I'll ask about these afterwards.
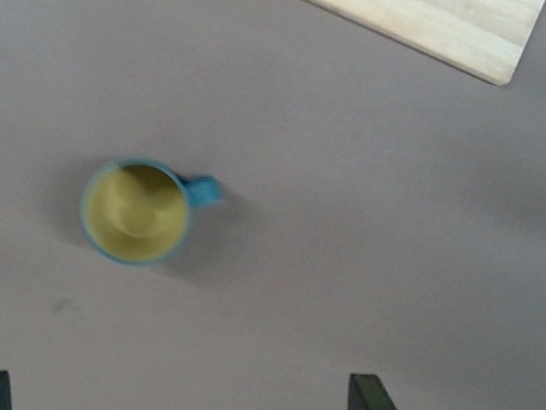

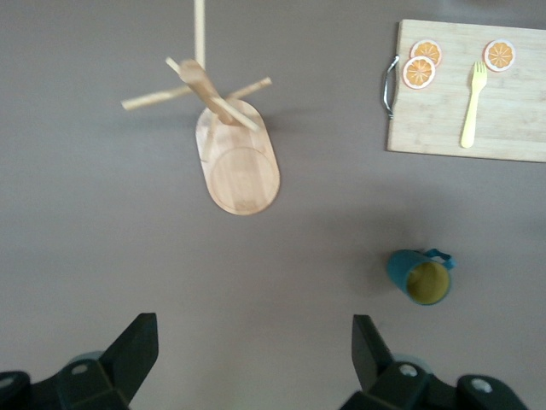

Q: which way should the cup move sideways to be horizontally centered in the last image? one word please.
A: Left
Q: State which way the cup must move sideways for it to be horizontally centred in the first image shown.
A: Right
